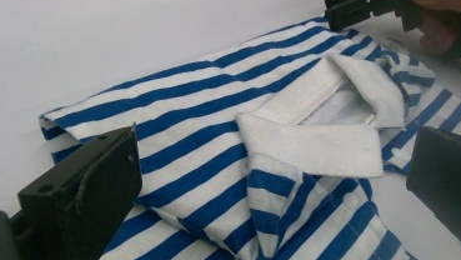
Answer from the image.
### For this image, determine the depth of the collar. (in inches) Just the number.
6.8

### Estimate the collar's real width, not how big it looks in the image. (in inches) Just the number.
4.3

